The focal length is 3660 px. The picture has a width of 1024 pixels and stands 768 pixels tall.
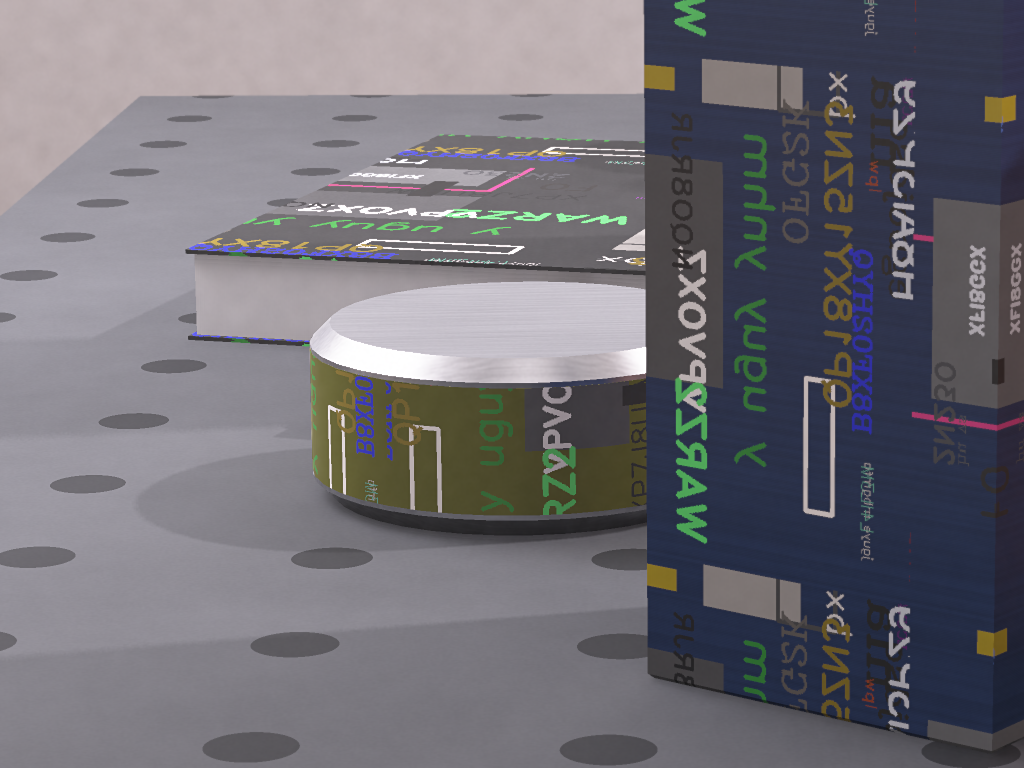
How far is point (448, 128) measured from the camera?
1.223m

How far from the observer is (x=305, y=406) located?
0.819 m

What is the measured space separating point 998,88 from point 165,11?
154.70 inches

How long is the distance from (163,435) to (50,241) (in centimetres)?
24.5

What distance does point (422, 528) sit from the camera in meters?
0.712

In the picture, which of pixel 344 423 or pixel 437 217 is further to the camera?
pixel 437 217

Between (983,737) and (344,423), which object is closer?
(983,737)

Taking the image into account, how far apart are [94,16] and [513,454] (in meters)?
3.801

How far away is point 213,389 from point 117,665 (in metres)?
0.216

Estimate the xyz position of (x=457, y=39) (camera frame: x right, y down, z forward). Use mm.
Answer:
(-65, -414, 4393)

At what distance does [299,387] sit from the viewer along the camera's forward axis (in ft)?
2.749

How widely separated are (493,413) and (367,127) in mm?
541

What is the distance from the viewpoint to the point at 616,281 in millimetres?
856

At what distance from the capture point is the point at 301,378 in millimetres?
847

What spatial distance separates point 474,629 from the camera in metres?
0.644

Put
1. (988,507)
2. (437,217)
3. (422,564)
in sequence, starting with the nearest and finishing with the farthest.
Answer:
1. (988,507)
2. (422,564)
3. (437,217)

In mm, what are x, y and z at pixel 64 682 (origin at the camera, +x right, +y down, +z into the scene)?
(-75, 50, 617)

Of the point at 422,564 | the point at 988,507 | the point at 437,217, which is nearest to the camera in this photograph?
the point at 988,507

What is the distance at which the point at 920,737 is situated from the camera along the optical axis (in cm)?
58.1

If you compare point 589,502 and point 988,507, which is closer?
point 988,507

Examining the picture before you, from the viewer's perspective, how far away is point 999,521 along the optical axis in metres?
0.565

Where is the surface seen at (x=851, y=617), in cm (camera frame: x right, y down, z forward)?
(5.4, 3.7, 58.5)

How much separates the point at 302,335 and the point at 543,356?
0.631 feet
